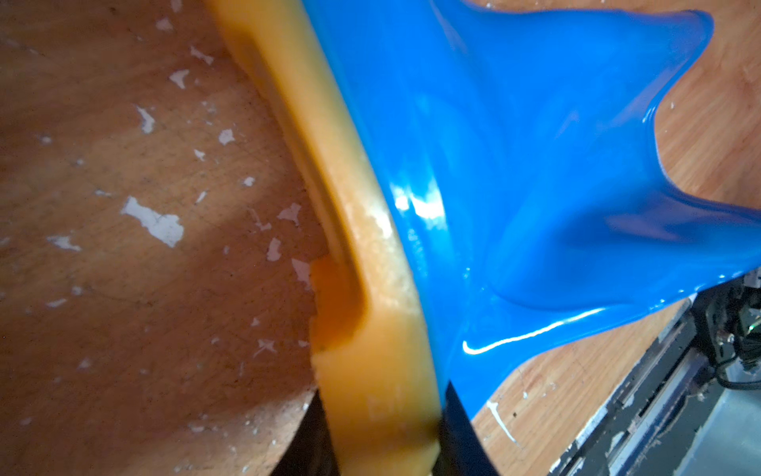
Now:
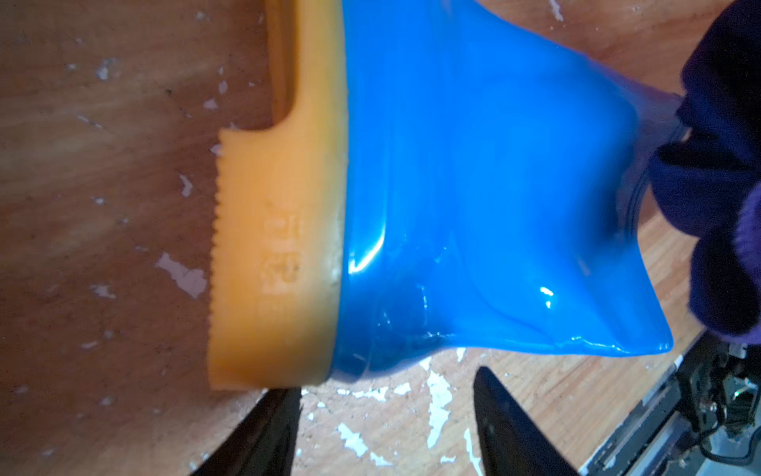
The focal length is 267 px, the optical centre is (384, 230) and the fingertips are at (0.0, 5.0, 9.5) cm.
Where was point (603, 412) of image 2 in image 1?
[620, 350]
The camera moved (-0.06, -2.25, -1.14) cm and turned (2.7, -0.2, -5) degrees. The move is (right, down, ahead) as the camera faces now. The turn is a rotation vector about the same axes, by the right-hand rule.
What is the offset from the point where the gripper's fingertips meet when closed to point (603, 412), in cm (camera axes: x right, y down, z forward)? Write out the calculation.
Match in image 1: (620, 350)
Lens distortion: small, but non-square pixels can throw off triangulation
Depth by eye ≈ 20.1 cm
Right of the camera ≈ 16.5 cm
Down from the camera ≈ 12.9 cm
From the fingertips = (right, down, depth) - fingertips = (16.5, 12.9, 20.1) - (0.0, 5.0, 9.5) = (16.5, 7.9, 10.6) cm
Would closing now pinch that exact spot? no
